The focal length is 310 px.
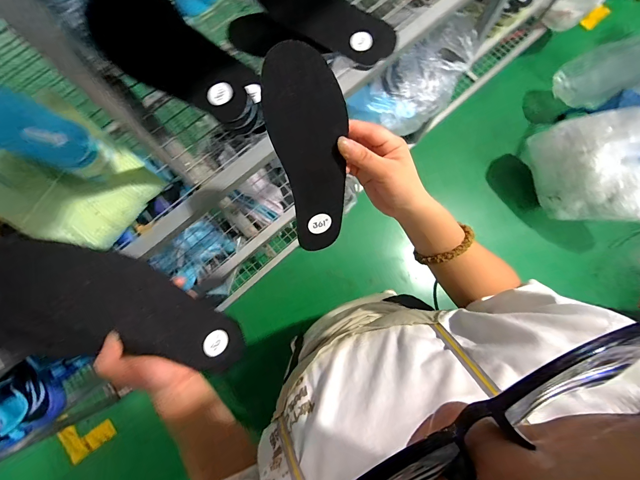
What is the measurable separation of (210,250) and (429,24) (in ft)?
2.560

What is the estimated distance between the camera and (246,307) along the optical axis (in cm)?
131.2

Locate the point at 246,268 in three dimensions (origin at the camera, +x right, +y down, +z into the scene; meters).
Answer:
(-0.275, 0.109, 1.150)

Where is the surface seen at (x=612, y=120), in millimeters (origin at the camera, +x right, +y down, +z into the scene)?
(952, -389, 997)

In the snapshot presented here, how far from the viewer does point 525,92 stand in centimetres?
144.5

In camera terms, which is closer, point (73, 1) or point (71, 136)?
point (71, 136)

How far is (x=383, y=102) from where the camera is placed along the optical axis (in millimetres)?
792

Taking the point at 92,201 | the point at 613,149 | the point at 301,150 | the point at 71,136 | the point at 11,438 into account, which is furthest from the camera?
the point at 613,149

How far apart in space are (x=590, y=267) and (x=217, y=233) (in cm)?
153.9

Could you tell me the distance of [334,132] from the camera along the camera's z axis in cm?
28.5

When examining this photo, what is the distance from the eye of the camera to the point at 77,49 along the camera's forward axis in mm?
412

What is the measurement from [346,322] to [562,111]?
5.179 ft

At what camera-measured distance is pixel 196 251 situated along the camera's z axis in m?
0.911

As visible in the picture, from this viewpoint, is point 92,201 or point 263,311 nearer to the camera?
point 92,201

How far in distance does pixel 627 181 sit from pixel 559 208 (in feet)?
0.760

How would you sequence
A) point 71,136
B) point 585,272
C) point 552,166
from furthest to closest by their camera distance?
1. point 585,272
2. point 552,166
3. point 71,136

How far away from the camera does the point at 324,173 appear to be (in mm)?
308

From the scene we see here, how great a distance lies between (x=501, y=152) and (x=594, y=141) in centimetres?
44.9

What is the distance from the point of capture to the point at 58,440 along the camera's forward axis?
3.747 feet

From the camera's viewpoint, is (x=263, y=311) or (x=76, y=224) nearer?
(x=76, y=224)

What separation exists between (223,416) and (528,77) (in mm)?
1795

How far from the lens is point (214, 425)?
348 mm

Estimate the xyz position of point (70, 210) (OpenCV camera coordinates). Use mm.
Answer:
(-302, -36, 370)
